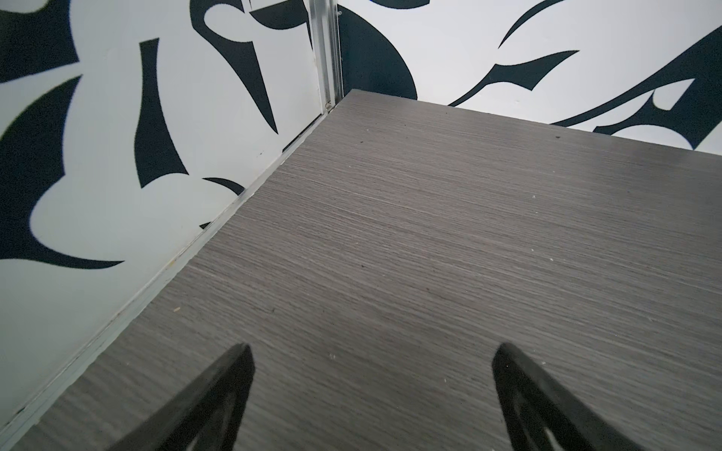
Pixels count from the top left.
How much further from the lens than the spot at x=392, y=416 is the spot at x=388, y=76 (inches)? About 11.2 in.
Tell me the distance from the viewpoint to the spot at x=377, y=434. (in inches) About 5.4 in.
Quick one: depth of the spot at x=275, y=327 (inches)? About 6.9 in.
